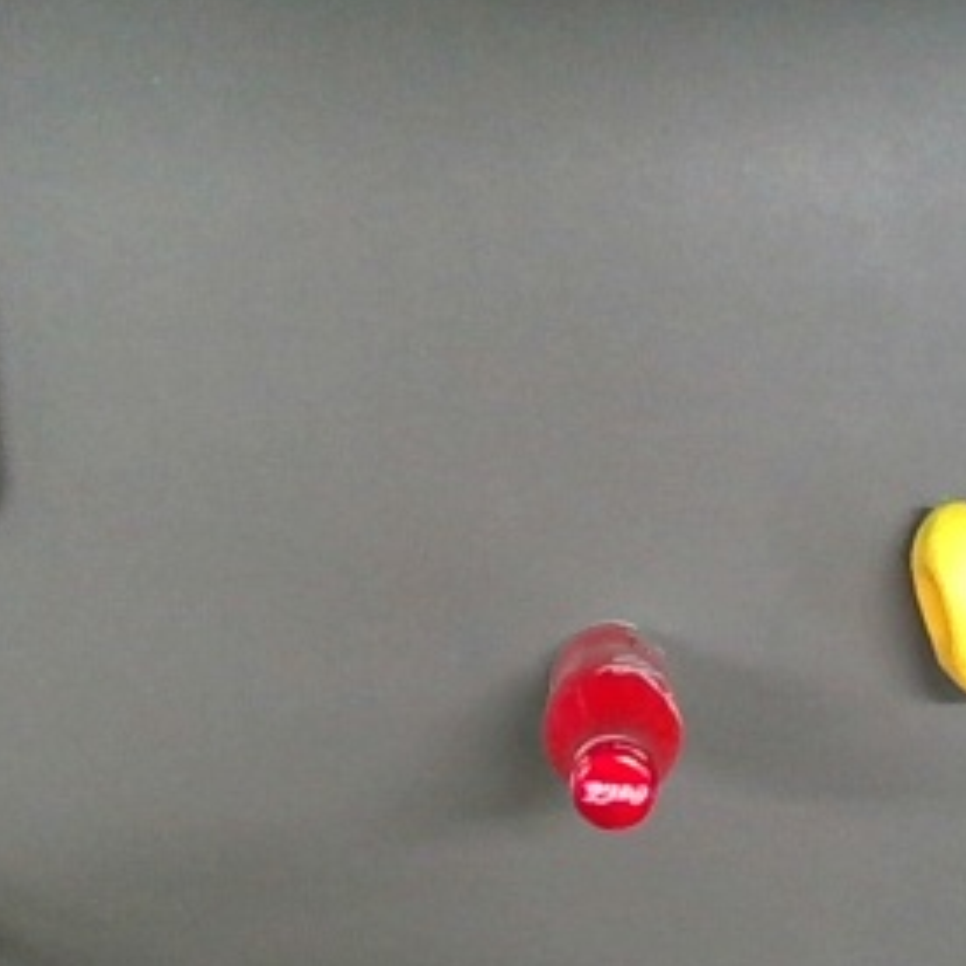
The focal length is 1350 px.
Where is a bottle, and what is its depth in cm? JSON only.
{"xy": [614, 719], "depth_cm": 49.6}
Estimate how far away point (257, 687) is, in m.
0.615
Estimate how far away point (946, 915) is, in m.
0.645
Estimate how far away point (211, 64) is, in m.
0.570
